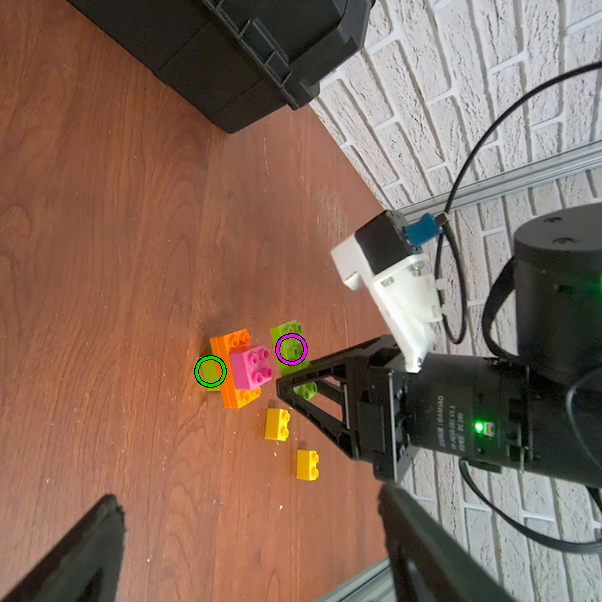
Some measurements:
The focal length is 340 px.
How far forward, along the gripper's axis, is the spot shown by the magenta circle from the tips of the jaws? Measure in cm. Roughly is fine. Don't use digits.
nineteen centimetres
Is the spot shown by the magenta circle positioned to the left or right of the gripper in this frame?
right
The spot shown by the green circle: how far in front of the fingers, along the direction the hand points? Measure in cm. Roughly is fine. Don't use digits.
twenty centimetres
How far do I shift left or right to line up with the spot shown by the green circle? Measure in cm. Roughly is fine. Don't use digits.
left: four centimetres
